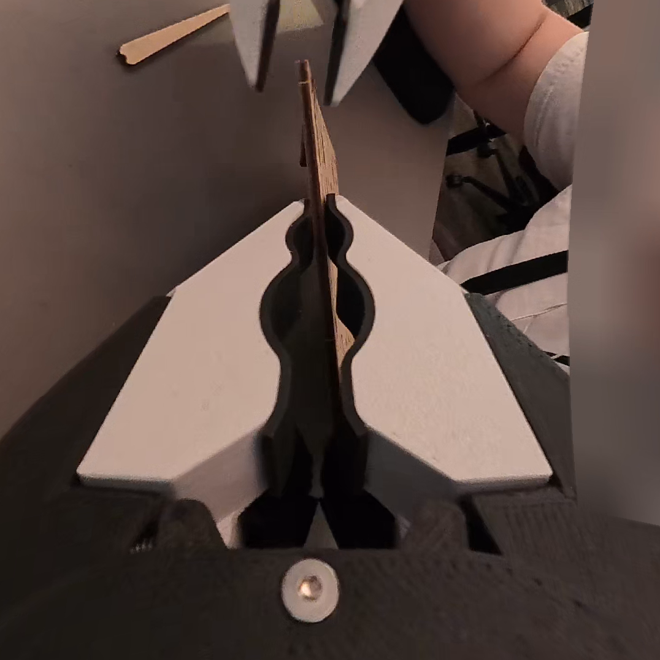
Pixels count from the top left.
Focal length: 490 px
How much greater is the camera distance to pixel column 99, row 137 than to pixel column 230, row 462, in cm? Answer: 12 centimetres
Would you say pixel column 8, row 92 sits under 30 centimetres away from the camera? Write 1 for yes and 0 for no. Answer: 1
Distance from camera: which is greater, pixel column 234, row 363 or pixel column 320, row 533? Answer: pixel column 320, row 533
Tell me how far into the scene pixel column 535, row 81 sits, measured from the camera. [cm] Answer: 37 centimetres
Camera-to-pixel column 565, row 29 range, in cm? Answer: 36 centimetres
What is the Euclidean distance between pixel column 535, row 81 and pixel column 99, row 137, in cm? Answer: 34 centimetres
Give an estimate of the distance between pixel column 565, row 29 and pixel column 8, row 92. [cm] Answer: 39 centimetres
